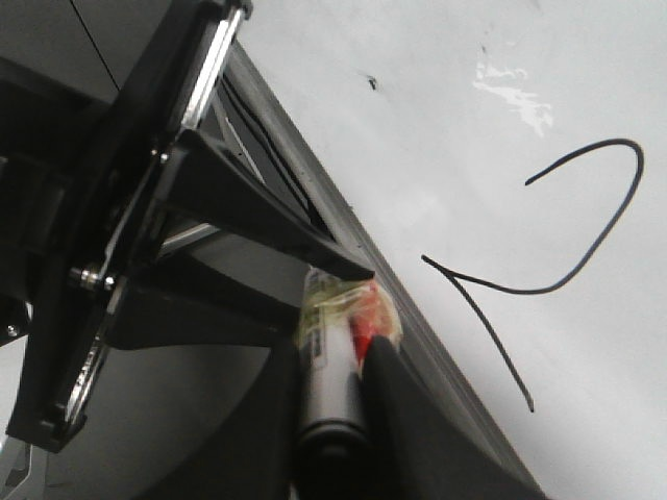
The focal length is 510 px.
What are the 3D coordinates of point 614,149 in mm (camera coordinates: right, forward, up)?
(113, 210, 37)

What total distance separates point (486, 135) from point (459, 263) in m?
0.064

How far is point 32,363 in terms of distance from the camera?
5.73 inches

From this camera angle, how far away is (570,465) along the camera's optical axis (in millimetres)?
217

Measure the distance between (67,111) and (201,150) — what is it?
3.6 cm

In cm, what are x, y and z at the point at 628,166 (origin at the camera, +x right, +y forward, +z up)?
(11.7, 20.6, 2.9)

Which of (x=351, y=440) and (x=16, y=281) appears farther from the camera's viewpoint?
(x=16, y=281)

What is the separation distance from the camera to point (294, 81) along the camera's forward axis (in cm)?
36.1

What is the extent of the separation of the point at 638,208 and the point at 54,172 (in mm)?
204

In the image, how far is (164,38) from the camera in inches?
5.64

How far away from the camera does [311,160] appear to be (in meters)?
0.342

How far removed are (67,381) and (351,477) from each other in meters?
0.109

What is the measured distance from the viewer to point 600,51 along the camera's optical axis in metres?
0.215

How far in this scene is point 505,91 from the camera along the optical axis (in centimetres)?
24.5

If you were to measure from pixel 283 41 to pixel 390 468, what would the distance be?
1.141 feet

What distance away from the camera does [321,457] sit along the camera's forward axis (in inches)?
3.30

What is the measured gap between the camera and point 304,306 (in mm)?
149

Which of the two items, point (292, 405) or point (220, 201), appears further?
point (220, 201)

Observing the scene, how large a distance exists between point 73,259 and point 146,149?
36mm

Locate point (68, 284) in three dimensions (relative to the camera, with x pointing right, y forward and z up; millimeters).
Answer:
(-74, 141, -13)

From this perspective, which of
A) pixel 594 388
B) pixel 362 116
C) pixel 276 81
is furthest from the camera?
pixel 276 81

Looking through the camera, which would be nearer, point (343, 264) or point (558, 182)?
point (343, 264)

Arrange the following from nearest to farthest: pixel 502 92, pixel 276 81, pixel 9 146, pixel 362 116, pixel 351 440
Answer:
1. pixel 351 440
2. pixel 9 146
3. pixel 502 92
4. pixel 362 116
5. pixel 276 81
